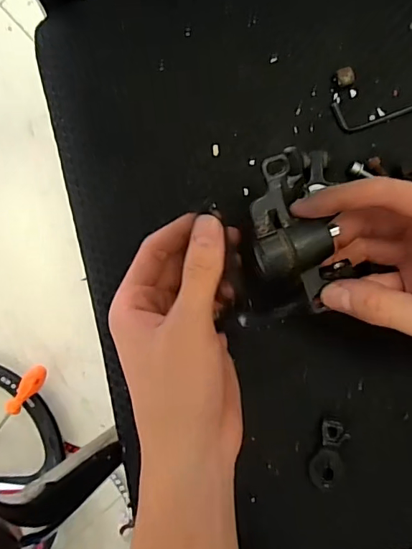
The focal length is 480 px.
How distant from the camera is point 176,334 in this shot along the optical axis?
0.786ft

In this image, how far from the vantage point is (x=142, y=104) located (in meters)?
0.341

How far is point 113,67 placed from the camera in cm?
34.2

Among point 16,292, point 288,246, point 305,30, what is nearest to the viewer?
point 288,246

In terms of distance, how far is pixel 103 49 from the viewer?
34.2 centimetres

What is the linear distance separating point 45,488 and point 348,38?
34.6cm

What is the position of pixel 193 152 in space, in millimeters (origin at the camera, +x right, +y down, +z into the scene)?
(-9, -89, 338)

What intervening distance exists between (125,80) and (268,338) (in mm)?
215

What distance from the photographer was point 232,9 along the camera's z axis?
12.94 inches

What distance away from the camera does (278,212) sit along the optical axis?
0.820ft

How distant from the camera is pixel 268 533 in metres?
0.351

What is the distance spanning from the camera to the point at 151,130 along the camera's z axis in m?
0.340

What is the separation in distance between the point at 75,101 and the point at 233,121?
125 mm

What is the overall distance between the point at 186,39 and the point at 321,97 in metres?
0.109

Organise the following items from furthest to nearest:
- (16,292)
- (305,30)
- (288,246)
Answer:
(16,292) → (305,30) → (288,246)

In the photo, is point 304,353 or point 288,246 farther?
point 304,353

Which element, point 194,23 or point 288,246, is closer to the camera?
point 288,246

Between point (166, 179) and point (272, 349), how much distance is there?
141mm

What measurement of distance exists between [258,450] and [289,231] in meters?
0.170

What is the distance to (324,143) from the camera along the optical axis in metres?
0.330

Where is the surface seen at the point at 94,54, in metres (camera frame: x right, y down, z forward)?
(-0.086, -0.169, 0.343)

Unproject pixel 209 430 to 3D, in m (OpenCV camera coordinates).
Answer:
(0.001, 0.075, 0.244)
